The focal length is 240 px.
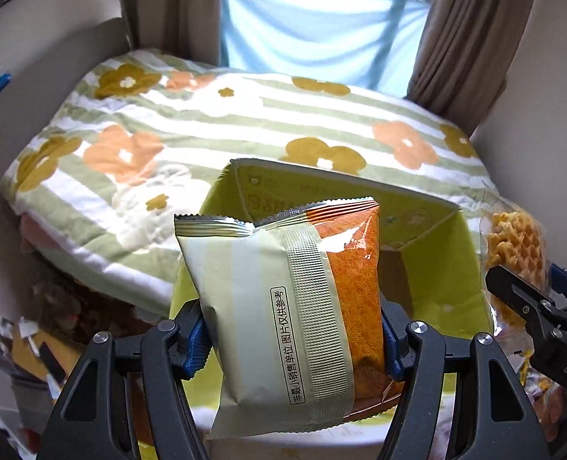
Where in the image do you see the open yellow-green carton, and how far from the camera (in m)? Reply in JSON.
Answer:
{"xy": [443, 248], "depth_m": 0.270}

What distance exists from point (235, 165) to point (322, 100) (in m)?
0.788

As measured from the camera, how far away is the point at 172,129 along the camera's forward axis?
0.695m

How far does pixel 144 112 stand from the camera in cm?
67.8

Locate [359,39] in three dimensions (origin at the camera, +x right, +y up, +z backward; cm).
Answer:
(40.4, 103.3, -96.0)

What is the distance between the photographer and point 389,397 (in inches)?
2.76

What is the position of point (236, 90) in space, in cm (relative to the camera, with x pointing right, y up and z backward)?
(-18.7, 54.4, -82.2)

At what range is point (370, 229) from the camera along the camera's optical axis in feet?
0.307

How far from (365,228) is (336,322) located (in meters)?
0.039

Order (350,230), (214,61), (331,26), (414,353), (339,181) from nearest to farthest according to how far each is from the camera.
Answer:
(414,353)
(350,230)
(339,181)
(331,26)
(214,61)

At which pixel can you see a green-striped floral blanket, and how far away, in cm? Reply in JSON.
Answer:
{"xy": [215, 119], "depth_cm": 74.0}

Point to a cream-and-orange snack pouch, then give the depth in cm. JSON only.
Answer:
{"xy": [282, 311], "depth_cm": 7.8}

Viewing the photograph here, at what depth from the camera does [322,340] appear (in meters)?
0.073

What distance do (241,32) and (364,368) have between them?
1462mm

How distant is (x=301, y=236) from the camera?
0.092 meters

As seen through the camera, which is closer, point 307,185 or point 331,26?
point 307,185

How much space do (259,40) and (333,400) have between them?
4.765 feet

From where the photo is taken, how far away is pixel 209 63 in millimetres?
1077

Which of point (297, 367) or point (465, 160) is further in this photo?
point (465, 160)

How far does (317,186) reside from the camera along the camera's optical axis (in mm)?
264
